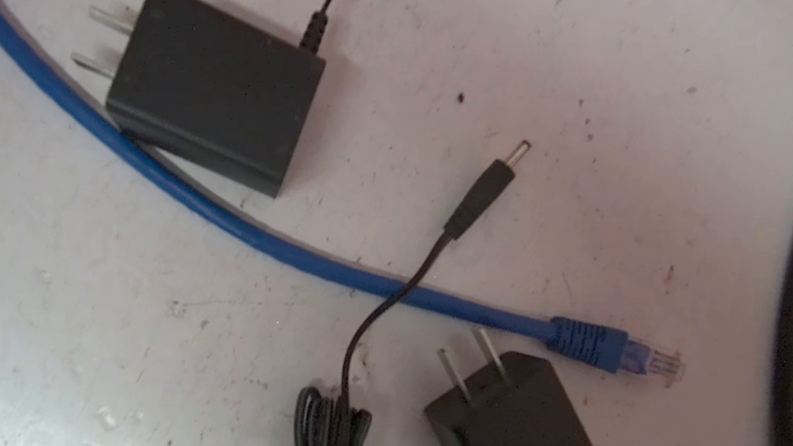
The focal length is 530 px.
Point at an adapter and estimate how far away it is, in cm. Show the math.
Location: (212, 86)
Endpoints: (164, 149), (222, 11)
Size in pixels = √((222 − 164)² + (149 − 11)²) = 150 px
Real size ≈ 3.7 cm
Depth = focal length × real size ÷ size in pixels = 530 × 3.7 ÷ 150 = 13.1 cm
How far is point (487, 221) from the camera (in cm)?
17.3
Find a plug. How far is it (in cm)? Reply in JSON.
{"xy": [511, 434], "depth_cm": 14.7}
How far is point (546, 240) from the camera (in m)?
0.176
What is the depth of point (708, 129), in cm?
18.7
